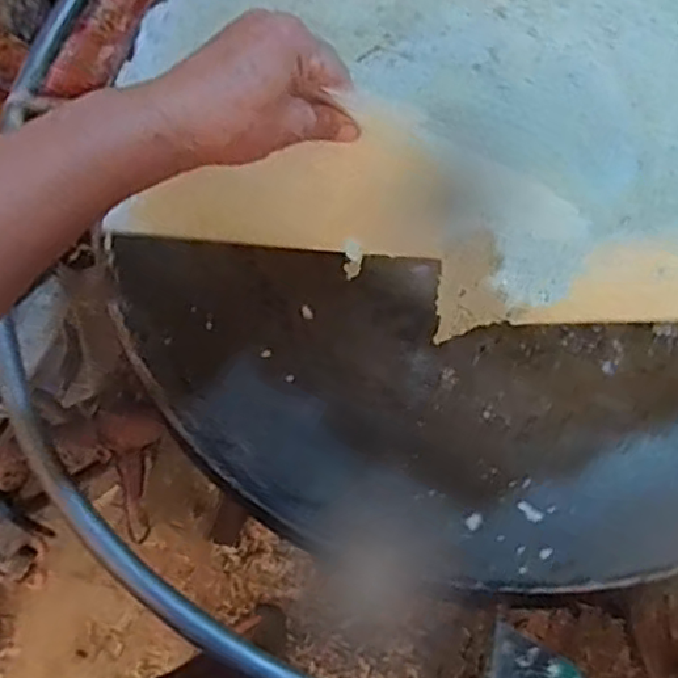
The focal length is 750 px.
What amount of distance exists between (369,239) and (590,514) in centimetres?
24.1

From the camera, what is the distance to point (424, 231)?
0.537m

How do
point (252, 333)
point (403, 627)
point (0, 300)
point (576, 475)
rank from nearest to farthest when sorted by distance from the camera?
point (0, 300) → point (576, 475) → point (252, 333) → point (403, 627)

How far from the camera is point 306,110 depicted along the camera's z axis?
0.400m

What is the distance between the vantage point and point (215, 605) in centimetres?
130.7

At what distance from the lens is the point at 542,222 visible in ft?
1.730

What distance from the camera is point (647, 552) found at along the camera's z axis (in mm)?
458

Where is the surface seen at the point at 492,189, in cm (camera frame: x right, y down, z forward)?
(11.4, -11.0, 54.2)

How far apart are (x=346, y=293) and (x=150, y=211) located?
143 mm

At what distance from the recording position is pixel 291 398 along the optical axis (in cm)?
52.0

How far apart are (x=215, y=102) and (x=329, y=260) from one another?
19.1cm

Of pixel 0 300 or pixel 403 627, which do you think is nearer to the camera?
pixel 0 300

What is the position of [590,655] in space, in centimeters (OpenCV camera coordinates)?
(34.6, 43.3, 100.2)

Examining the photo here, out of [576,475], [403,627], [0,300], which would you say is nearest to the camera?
[0,300]

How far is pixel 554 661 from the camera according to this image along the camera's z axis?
415 millimetres

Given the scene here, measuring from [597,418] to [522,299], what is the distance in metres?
0.095

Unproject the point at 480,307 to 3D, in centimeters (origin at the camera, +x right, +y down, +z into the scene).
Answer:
(10.0, -2.2, 51.5)

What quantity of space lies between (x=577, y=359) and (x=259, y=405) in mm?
219

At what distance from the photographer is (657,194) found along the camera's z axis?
51.8 centimetres

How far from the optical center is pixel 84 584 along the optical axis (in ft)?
4.394

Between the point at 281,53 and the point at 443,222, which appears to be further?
the point at 443,222

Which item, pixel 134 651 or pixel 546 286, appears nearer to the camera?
pixel 546 286

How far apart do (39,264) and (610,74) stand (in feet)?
1.428
